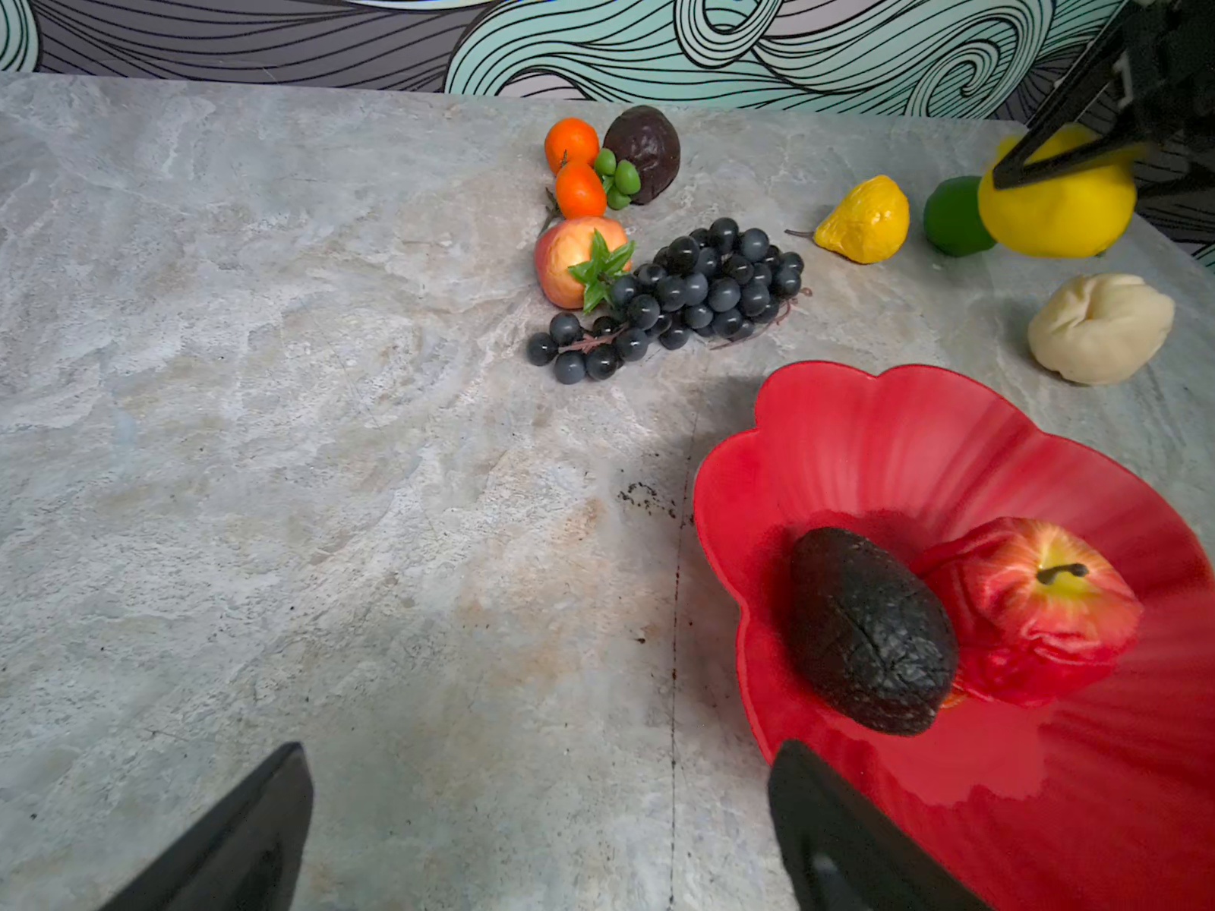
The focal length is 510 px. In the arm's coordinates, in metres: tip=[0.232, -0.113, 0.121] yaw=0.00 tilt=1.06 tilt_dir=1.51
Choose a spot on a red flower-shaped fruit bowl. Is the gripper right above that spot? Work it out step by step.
Red flower-shaped fruit bowl: at (1105, 802)
Going straight down, the gripper lands at: (497, 801)
Gap right in the picture: about 0.247 m
Gap up in the picture: about -0.001 m
Picture right, in the arm's axes = (cos(yaw), sin(yaw)) = (cos(0.00), sin(0.00)) = (1.000, 0.000)
Picture up, in the arm's axes = (-sin(yaw), cos(yaw)) = (0.000, 1.000)
Move = gap right * picture right + gap up * picture up = 0.247 * (1.000, 0.000) + (-0.001) * (0.000, 1.000) = (0.247, -0.001) m
Goal = tip + move = (0.232, -0.113) + (0.247, -0.001) = (0.479, -0.114) m
Length of the move = sqrt(0.247^2 + (-0.001)^2) = 0.247 m
Lined up (within 0.02 m)? 0.247 >= 0.02, so no
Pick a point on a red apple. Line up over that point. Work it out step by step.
Red apple: at (1044, 609)
Going straight down, the gripper lands at: (497, 801)
Gap right in the picture: about 0.197 m
Gap up in the picture: about 0.054 m
Picture right, in the arm's axes = (cos(yaw), sin(yaw)) = (cos(0.00), sin(0.00)) = (1.000, 0.000)
Picture up, in the arm's axes = (-sin(yaw), cos(yaw)) = (0.000, 1.000)
Move = gap right * picture right + gap up * picture up = 0.197 * (1.000, 0.000) + 0.054 * (0.000, 1.000) = (0.197, 0.054) m
Goal = tip + move = (0.232, -0.113) + (0.197, 0.054) = (0.429, -0.059) m
Length of the move = sqrt(0.197^2 + 0.054^2) = 0.204 m
Already lined up (within 0.02 m)? 0.204 >= 0.02, so no
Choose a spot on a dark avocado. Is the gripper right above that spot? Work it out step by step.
Dark avocado: at (872, 637)
Going straight down, the gripper lands at: (497, 801)
Gap right in the picture: about 0.135 m
Gap up in the picture: about 0.046 m
Picture right, in the arm's axes = (cos(yaw), sin(yaw)) = (cos(0.00), sin(0.00)) = (1.000, 0.000)
Picture up, in the arm's axes = (-sin(yaw), cos(yaw)) = (0.000, 1.000)
Move = gap right * picture right + gap up * picture up = 0.135 * (1.000, 0.000) + 0.046 * (0.000, 1.000) = (0.135, 0.046) m
Goal = tip + move = (0.232, -0.113) + (0.135, 0.046) = (0.367, -0.067) m
Length of the move = sqrt(0.135^2 + 0.046^2) = 0.143 m
Lined up (within 0.02 m)? 0.143 >= 0.02, so no
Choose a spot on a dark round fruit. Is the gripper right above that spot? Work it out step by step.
Dark round fruit: at (568, 362)
Going straight down, the gripper lands at: (497, 801)
Gap right in the picture: about 0.032 m
Gap up in the picture: about 0.203 m
Picture right, in the arm's axes = (cos(yaw), sin(yaw)) = (cos(0.00), sin(0.00)) = (1.000, 0.000)
Picture up, in the arm's axes = (-sin(yaw), cos(yaw)) = (0.000, 1.000)
Move = gap right * picture right + gap up * picture up = 0.032 * (1.000, 0.000) + 0.203 * (0.000, 1.000) = (0.032, 0.203) m
Goal = tip + move = (0.232, -0.113) + (0.032, 0.203) = (0.264, 0.090) m
Length of the move = sqrt(0.032^2 + 0.203^2) = 0.206 m
Lined up (within 0.02 m)? 0.206 >= 0.02, so no
